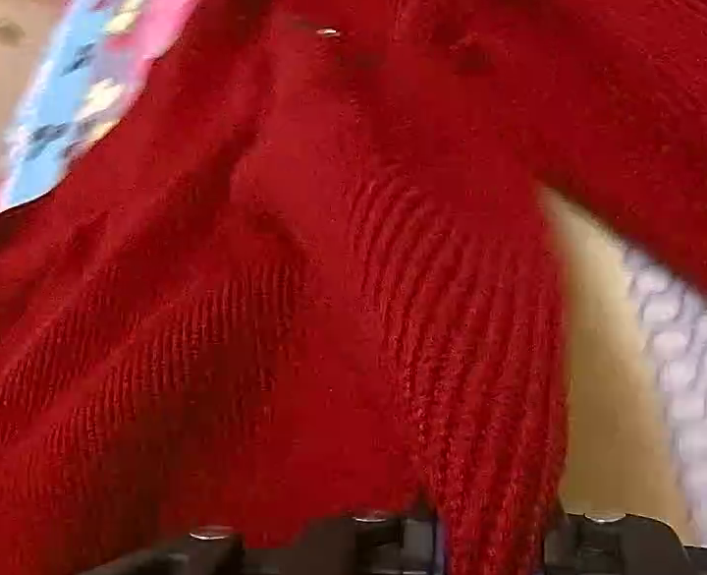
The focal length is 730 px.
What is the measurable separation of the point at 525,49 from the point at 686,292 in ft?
0.508

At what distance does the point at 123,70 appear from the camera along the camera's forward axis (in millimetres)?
756

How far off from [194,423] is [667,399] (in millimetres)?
201

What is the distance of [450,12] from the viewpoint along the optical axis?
390 mm

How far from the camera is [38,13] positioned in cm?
208.2

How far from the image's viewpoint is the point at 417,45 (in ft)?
1.260

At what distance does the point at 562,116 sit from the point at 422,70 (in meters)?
0.083

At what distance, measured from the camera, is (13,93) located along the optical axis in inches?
75.22

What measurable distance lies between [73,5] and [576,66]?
953 mm

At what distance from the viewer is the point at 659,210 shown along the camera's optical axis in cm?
28.0

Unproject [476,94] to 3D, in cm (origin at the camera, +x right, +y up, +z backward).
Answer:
(5.9, 9.6, -35.2)

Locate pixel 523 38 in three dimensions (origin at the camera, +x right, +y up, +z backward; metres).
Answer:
(0.083, 0.127, -0.352)

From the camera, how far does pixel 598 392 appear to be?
273mm

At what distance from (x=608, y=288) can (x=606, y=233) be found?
0.026 m

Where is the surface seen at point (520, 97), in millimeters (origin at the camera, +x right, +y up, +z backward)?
(79, 92, -341)

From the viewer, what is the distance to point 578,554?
0.300ft

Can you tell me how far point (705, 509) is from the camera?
22.7cm
